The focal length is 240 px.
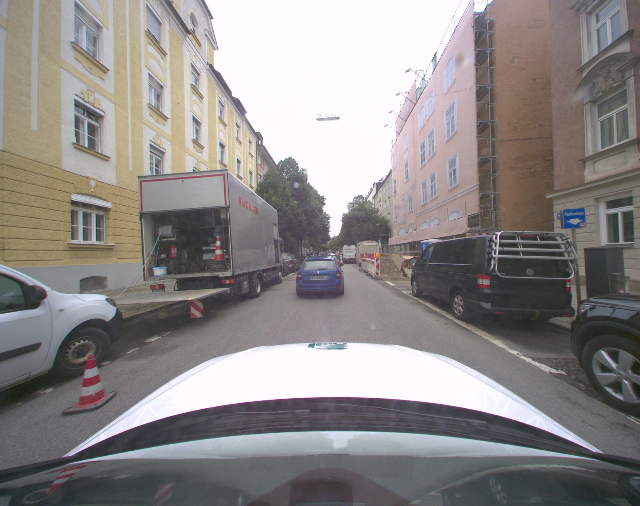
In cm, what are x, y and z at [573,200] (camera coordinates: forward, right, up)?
(951, 990, 198)

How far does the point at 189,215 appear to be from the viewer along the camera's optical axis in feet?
28.4

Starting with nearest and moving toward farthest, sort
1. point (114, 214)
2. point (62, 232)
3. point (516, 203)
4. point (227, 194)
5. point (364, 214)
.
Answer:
point (227, 194)
point (62, 232)
point (114, 214)
point (516, 203)
point (364, 214)

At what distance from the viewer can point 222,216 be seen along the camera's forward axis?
696 centimetres

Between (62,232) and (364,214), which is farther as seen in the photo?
(364,214)

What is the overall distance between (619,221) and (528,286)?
937 centimetres

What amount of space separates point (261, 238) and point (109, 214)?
710cm

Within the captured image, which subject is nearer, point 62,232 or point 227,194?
point 227,194

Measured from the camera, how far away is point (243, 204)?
7.65m

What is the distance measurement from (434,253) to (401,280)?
6.69m

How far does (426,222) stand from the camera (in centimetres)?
2116

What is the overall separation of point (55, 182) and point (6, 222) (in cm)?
200

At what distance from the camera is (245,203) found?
7.96m

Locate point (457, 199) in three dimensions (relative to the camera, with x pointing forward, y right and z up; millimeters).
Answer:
(15814, 8796, 3371)

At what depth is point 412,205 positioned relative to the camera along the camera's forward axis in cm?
2485

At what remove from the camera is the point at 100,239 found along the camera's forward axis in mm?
10538

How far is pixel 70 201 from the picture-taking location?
894 cm

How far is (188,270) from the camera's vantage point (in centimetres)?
757

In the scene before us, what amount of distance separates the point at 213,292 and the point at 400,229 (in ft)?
88.8

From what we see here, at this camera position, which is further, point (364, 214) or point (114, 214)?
point (364, 214)

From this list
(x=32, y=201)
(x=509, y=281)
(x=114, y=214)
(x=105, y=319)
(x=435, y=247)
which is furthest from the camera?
(x=114, y=214)

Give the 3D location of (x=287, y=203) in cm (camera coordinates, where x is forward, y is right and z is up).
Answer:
(2332, -365, 464)

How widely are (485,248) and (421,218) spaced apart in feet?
62.1
